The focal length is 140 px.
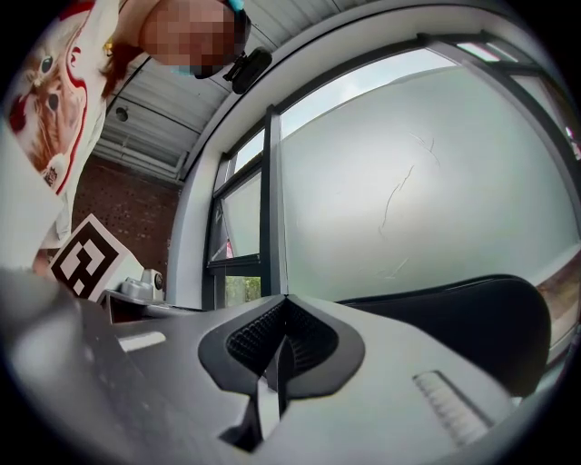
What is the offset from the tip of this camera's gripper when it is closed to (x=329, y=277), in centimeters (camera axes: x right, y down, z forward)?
(16.7, 14.3, 42.8)

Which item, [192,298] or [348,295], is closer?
[348,295]

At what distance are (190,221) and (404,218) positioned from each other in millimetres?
1528

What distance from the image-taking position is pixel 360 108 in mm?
569

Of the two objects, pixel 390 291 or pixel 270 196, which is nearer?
pixel 390 291

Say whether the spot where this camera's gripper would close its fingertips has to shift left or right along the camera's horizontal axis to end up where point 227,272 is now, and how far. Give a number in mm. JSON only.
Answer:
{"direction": "left", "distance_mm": 434}

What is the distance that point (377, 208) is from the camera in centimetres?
46.5

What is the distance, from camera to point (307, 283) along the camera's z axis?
593mm

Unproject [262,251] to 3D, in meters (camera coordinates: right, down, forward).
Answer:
(-0.136, 0.109, 0.678)

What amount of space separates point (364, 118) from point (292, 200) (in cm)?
59.4

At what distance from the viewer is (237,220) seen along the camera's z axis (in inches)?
44.69

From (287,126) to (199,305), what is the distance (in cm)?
172.6

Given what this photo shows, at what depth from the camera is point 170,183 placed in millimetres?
1807

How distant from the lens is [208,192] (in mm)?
1340

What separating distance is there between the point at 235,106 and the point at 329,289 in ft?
5.53

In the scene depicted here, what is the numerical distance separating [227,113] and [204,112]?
1.339 feet

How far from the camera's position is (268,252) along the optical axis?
64.8cm

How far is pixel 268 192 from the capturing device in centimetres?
75.1

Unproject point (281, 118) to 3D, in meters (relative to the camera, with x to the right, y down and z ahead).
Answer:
(-0.074, -1.026, 1.069)

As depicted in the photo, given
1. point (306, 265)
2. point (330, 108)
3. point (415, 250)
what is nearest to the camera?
point (415, 250)

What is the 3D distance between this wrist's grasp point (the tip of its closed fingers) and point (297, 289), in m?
0.56

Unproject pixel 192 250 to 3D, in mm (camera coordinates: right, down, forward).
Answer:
(-895, 190, 1097)

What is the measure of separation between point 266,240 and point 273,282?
20.9 centimetres

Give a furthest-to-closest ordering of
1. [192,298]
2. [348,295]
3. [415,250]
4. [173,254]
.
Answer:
[173,254] > [192,298] > [348,295] > [415,250]

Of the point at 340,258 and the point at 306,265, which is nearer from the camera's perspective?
the point at 340,258

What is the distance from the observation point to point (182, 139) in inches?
57.80

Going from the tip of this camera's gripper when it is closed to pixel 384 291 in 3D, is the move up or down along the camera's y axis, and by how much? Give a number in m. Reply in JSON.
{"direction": "down", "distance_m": 0.156}
